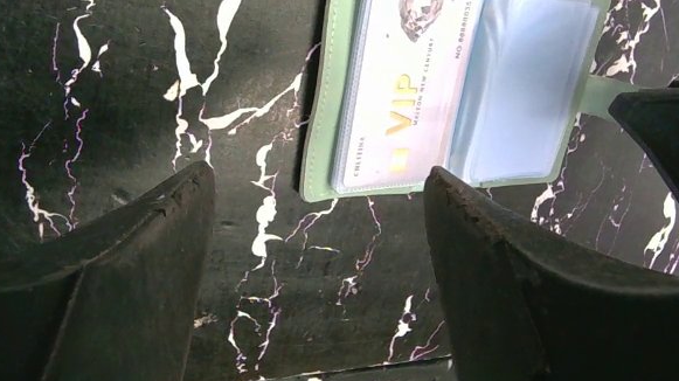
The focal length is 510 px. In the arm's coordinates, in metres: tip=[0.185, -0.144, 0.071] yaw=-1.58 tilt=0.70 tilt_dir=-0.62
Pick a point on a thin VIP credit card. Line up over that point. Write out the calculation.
Thin VIP credit card: pixel (418, 11)
Where the gripper would land: (254, 119)
Error right in the picture ≈ 0.068 m
Error up in the picture ≈ 0.040 m
Picture right, in the arm's axes = (cos(yaw), sin(yaw)) = (cos(-1.58), sin(-1.58)) = (-0.009, -1.000)
Picture up, in the arm's axes = (-sin(yaw), cos(yaw)) = (1.000, -0.009)
Move = error right × picture right + error up × picture up = 0.068 × (-0.009, -1.000) + 0.040 × (1.000, -0.009) = (0.039, -0.068) m
Target = tip + move = (0.185, -0.144) + (0.039, -0.068) = (0.224, -0.212) m
Length of the move = √(0.039² + (-0.068)²) = 0.078 m
Lined up already (within 0.02 m)? 0.078 ≥ 0.02, so no
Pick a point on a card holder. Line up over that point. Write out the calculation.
Card holder: pixel (521, 76)
Where the gripper would land: (254, 119)
Error right in the picture ≈ 0.126 m
Error up in the picture ≈ 0.007 m
Picture right, in the arm's axes = (cos(yaw), sin(yaw)) = (cos(-1.58), sin(-1.58)) = (-0.009, -1.000)
Picture up, in the arm's axes = (-sin(yaw), cos(yaw)) = (1.000, -0.009)
Move = error right × picture right + error up × picture up = 0.126 × (-0.009, -1.000) + 0.007 × (1.000, -0.009) = (0.006, -0.126) m
Target = tip + move = (0.185, -0.144) + (0.006, -0.126) = (0.191, -0.270) m
Length of the move = √(0.006² + (-0.126)²) = 0.126 m
Lined up already (within 0.02 m)? 0.126 ≥ 0.02, so no
